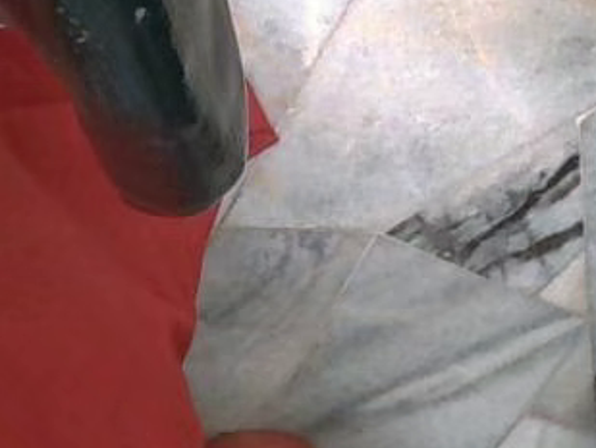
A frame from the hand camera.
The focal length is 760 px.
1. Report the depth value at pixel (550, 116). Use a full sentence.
Seen from the camera, pixel (550, 116) lies at a depth of 70.9 cm.
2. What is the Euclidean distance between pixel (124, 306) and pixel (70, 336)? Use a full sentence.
Pixel (124, 306) and pixel (70, 336) sit about 5.4 cm from each other.
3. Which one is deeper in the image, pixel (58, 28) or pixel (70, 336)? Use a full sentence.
Comparing pixel (58, 28) and pixel (70, 336), the more distant object is pixel (70, 336).
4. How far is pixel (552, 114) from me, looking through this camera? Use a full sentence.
From where the picture was taken, pixel (552, 114) is about 70.9 cm away.
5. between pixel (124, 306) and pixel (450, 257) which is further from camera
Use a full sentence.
Depth comparison of pixel (124, 306) and pixel (450, 257): the farther is pixel (450, 257).
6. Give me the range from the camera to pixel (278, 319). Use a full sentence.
Along the camera's viewing axis, pixel (278, 319) is 77.5 cm out.
